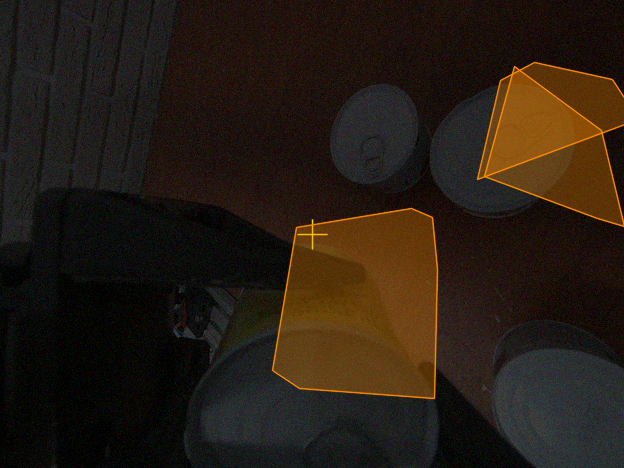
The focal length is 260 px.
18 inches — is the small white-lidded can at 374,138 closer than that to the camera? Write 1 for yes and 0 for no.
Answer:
1
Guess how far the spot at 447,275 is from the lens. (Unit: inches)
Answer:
9.3 inches
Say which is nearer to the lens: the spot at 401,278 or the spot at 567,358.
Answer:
the spot at 567,358
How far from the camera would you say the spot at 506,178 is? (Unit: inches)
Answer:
6.4 inches
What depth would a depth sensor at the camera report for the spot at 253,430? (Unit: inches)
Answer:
2.8 inches
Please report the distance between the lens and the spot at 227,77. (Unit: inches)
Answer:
16.6 inches
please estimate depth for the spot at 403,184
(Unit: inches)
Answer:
9.3 inches
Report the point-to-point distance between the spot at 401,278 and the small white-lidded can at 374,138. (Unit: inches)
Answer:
5.0 inches
